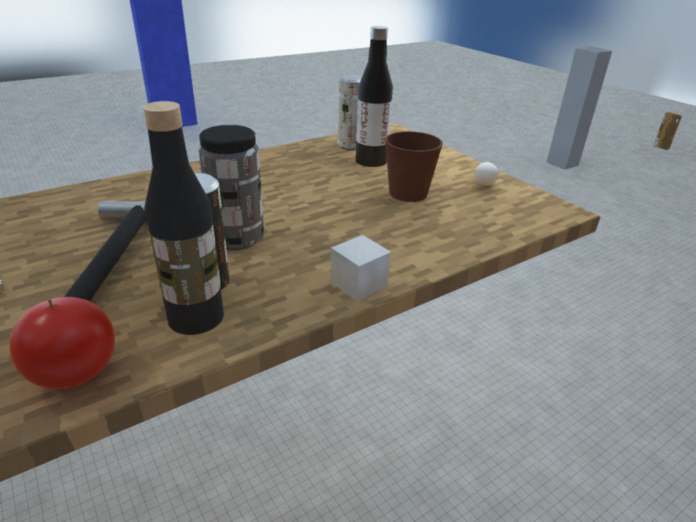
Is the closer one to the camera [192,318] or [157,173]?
[157,173]

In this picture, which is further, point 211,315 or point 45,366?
point 211,315

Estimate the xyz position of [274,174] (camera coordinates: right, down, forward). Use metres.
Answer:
(-0.128, -0.151, 0.894)

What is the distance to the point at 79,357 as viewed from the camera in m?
0.438

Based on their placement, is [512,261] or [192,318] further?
[512,261]

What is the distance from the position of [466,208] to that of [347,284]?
0.302m

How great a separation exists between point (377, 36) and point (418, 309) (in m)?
1.151

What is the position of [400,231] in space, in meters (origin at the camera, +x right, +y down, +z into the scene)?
(0.076, -0.042, 0.738)

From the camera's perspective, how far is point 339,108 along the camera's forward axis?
0.969 metres

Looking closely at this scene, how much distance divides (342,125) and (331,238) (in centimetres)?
35.0

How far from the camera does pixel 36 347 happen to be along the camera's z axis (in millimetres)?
425

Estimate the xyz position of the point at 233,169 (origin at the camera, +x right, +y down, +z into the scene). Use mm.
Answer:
(-137, -110, 615)

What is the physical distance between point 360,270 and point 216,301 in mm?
160

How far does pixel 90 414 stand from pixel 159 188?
208 millimetres

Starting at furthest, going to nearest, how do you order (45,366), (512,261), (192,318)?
(512,261) > (192,318) > (45,366)

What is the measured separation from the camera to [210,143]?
601 mm

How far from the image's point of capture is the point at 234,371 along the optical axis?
1.680 feet

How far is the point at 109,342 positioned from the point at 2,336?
0.153 metres

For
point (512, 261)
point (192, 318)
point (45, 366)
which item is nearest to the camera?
point (45, 366)

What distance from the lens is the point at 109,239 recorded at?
64.6 centimetres

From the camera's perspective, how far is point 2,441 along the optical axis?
0.422m

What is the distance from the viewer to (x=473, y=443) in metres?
1.354

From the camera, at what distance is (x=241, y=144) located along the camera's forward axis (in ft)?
1.992
